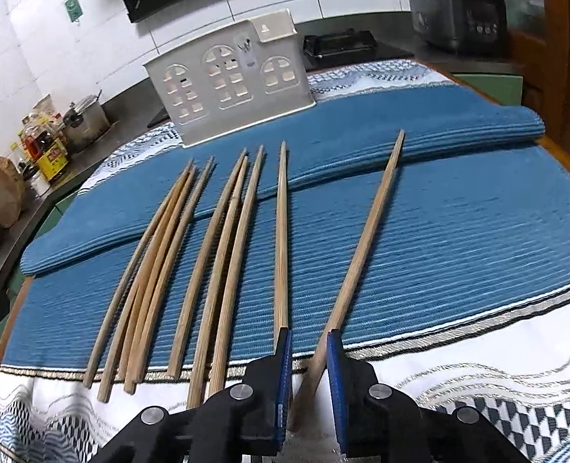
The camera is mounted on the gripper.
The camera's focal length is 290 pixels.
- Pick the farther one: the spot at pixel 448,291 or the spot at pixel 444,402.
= spot at pixel 448,291
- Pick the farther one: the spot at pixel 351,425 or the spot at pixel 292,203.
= spot at pixel 292,203
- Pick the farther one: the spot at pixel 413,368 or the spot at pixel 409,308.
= spot at pixel 409,308
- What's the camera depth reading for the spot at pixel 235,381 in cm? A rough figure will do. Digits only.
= 14
